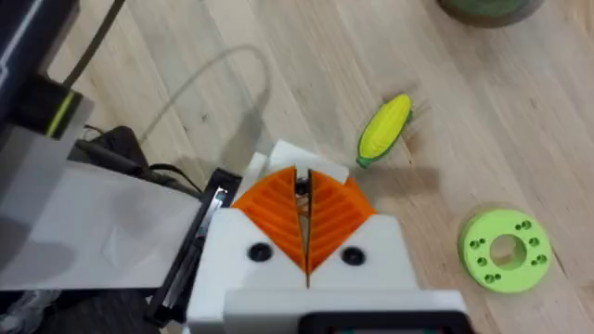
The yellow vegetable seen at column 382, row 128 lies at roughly 36.7 cm from the camera.
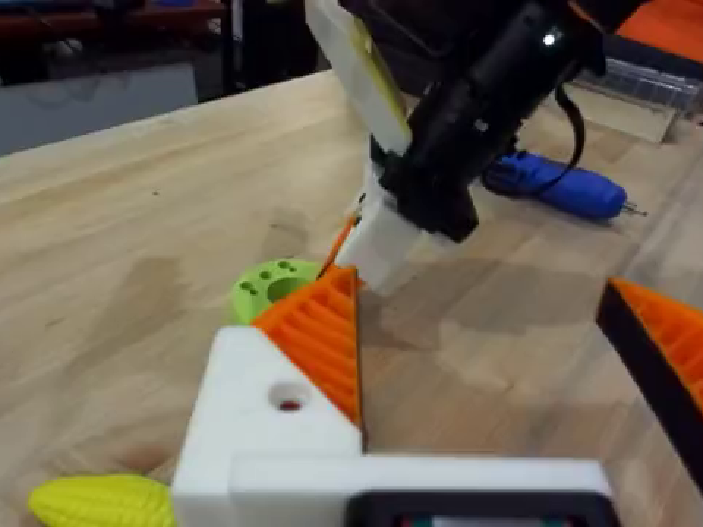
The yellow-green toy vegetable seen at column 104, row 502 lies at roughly 25.5 cm from the camera.
